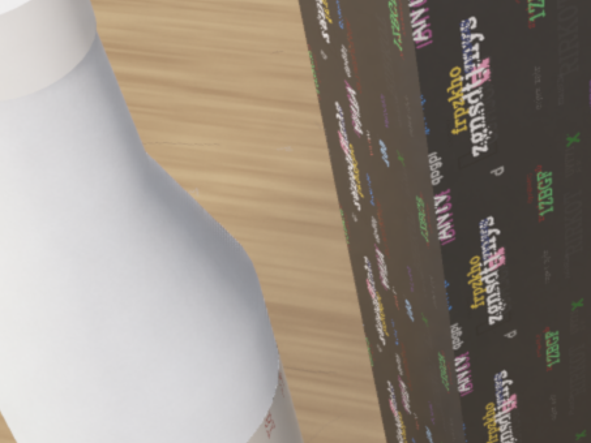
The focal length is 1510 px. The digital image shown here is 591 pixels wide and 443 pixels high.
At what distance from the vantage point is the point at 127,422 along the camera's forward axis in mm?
293

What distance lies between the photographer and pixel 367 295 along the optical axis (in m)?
0.374

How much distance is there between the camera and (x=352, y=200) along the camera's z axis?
0.344 metres

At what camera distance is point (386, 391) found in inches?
15.86

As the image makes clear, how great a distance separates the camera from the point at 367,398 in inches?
18.06

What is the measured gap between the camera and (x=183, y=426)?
298 mm

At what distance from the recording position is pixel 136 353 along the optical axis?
0.940ft

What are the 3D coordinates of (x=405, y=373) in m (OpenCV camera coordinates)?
(0.027, 0.037, 0.371)

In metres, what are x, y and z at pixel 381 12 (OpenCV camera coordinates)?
(0.015, -0.036, 0.262)

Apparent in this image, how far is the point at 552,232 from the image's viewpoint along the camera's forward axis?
11.95 inches

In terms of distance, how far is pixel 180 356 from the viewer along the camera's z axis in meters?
0.291
